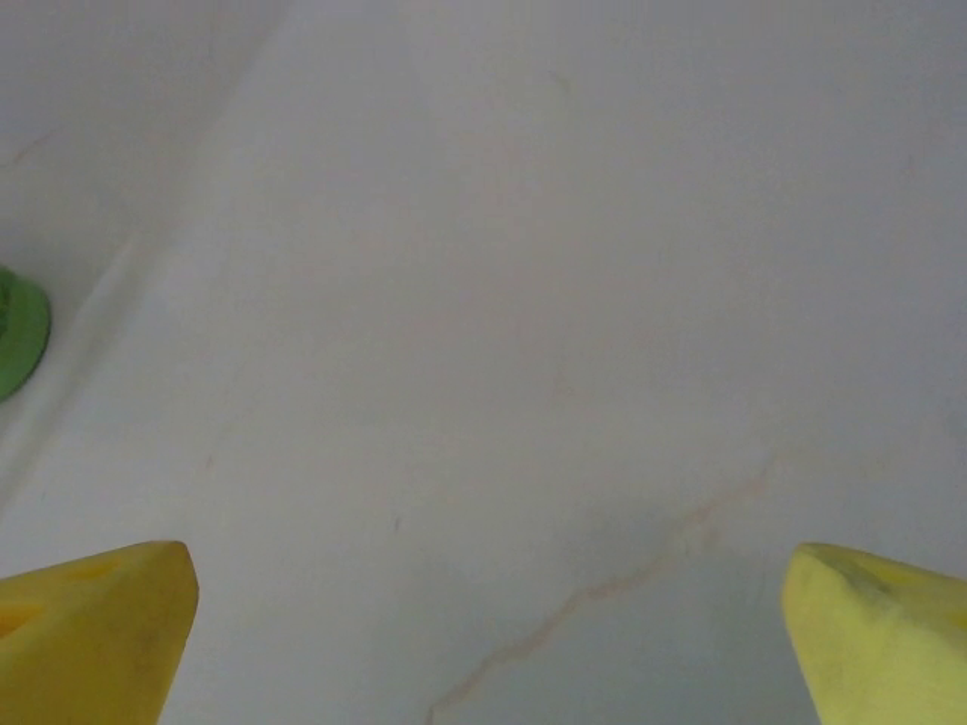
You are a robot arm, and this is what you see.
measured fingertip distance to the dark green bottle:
18cm
